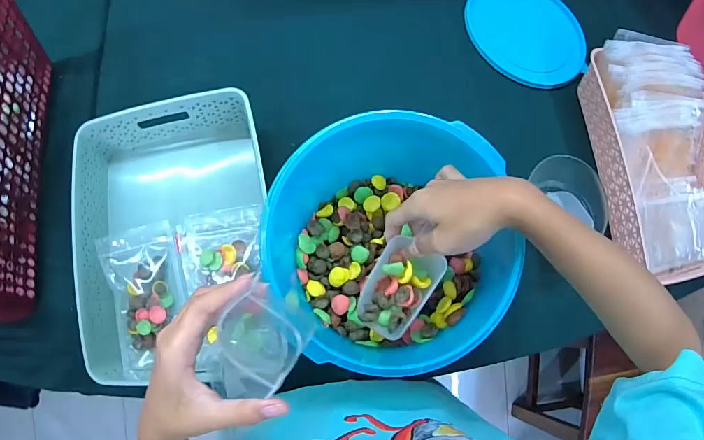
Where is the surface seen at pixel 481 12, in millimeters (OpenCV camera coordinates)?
(202, -294, 559)

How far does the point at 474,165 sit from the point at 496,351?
25.5cm

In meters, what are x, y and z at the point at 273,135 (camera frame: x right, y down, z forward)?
(-0.096, -0.103, 0.514)

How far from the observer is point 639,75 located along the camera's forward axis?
457 millimetres

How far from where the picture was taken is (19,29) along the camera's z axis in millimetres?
436

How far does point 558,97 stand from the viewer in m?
0.545

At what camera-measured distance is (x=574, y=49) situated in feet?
1.820

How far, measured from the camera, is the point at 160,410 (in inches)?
9.22

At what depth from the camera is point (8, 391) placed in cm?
95.1

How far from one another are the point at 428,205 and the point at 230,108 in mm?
290

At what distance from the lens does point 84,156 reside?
1.473 feet

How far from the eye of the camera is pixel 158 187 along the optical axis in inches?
19.65

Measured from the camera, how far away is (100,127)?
1.504 feet

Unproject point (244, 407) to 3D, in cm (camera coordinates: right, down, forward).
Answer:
(-5.7, 11.0, 22.6)

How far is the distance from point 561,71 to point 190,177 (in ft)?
1.774
